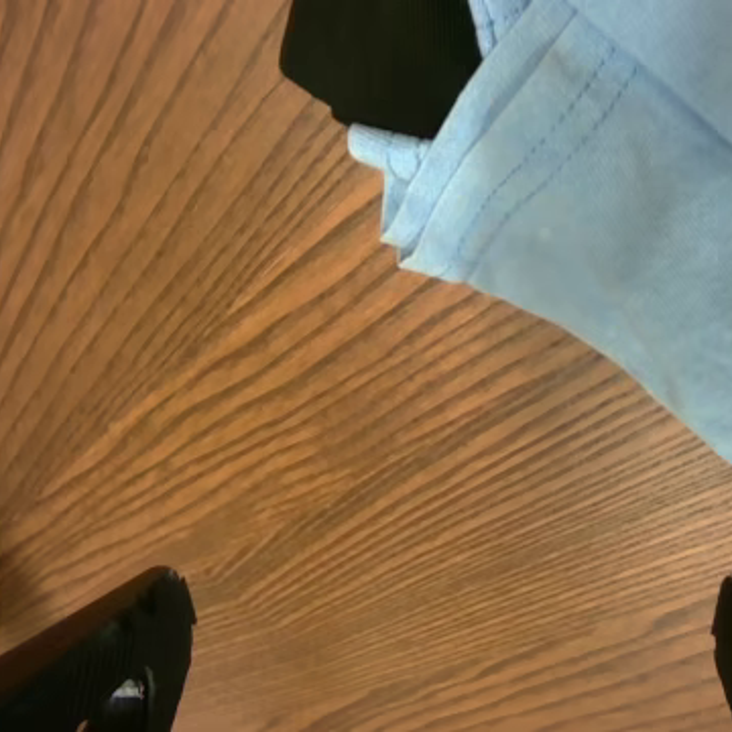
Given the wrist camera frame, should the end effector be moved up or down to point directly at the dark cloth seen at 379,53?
Up.
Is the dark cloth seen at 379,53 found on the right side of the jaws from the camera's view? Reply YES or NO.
NO
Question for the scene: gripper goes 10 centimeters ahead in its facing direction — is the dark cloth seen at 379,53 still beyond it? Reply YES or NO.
NO
